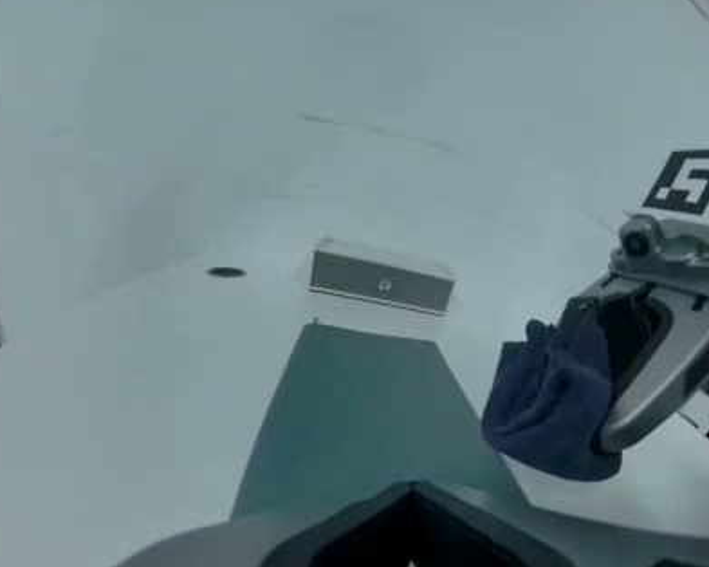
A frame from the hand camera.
Would you say the surface at [570, 206] or the flat grey-and-cream box at [379, 278] is farther from the camera?
the surface at [570, 206]
Point to a bunched dark blue cloth, then give the depth in millimetres.
[552, 408], 85 millimetres
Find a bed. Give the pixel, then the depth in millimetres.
not found
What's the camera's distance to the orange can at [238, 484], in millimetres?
not in view
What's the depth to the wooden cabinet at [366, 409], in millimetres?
not in the image
